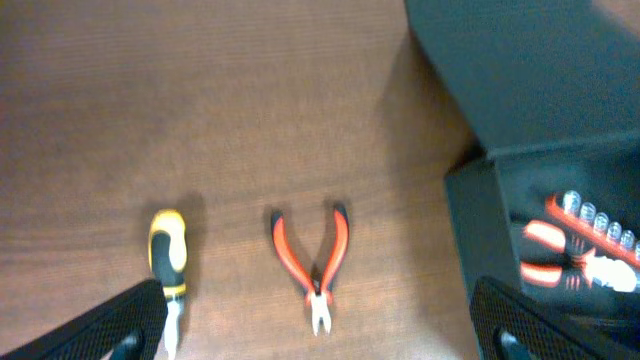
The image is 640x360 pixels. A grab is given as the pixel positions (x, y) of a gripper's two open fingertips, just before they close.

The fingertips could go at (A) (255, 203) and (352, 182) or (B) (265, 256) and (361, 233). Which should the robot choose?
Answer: B

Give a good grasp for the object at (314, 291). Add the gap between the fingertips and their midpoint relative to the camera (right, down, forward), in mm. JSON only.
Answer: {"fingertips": [[268, 261], [357, 248]], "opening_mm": 79, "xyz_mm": [-7, 66, 289]}

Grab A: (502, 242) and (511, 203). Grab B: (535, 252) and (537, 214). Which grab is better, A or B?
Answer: B

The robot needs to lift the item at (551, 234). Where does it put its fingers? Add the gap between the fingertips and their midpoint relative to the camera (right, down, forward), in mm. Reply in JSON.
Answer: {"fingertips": [[531, 249], [542, 216]], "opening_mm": 34, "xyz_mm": [200, 48, 297]}

